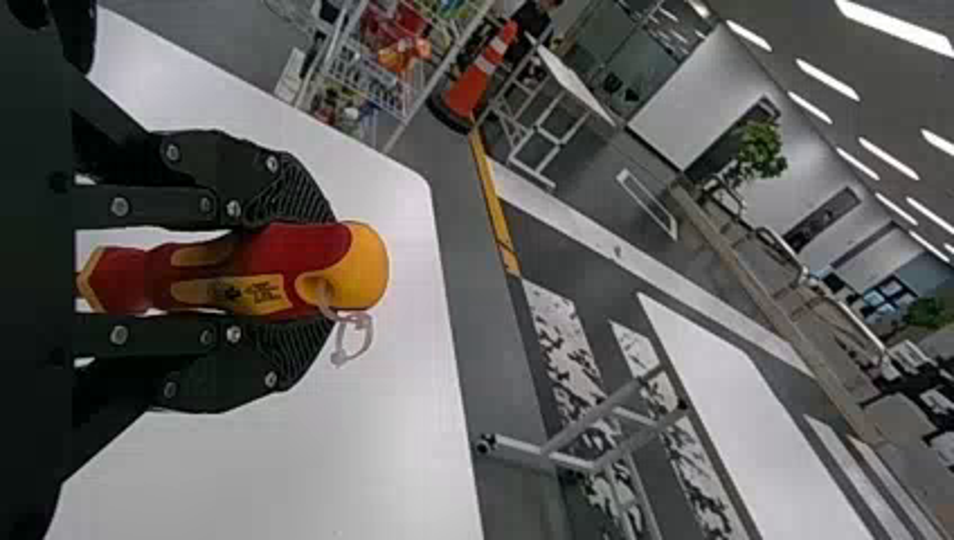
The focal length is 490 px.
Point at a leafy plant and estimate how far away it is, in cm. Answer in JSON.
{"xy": [759, 163], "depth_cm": 691.9}
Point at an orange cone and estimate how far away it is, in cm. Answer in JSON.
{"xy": [451, 106], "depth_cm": 346.7}
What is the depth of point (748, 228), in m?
6.938
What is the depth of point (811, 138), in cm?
668.8
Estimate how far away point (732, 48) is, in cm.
665.7
